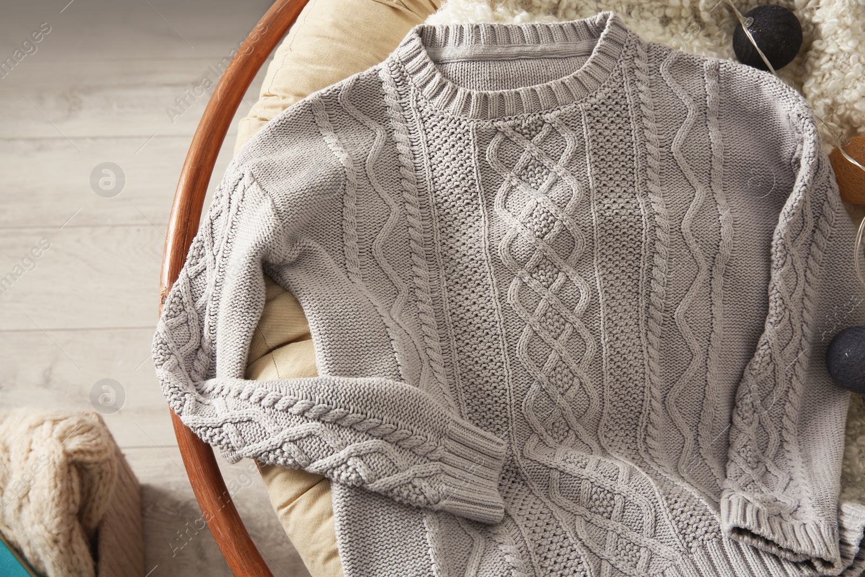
Operator: Okay, the dark decorative ball at (769, 37) versus the ribbed sleeve cuff at (778, 530): which one's closer to the camera?
A. the dark decorative ball
B. the ribbed sleeve cuff
Robot: B. the ribbed sleeve cuff
Operator: Next: overall length of the ribbed sleeve cuff at (778, 530).
A. 0.044 metres
B. 0.094 metres
C. 0.020 metres
Robot: B. 0.094 metres
Operator: Before the grasp: does the dark decorative ball at (769, 37) fit within a 0.03 metres grip aperture?
A. No
B. Yes
Robot: A. No
Operator: how far is it the ribbed sleeve cuff at (778, 530) to the ribbed crew neckline at (523, 41)
A. 0.436 metres
B. 0.303 metres
Robot: A. 0.436 metres
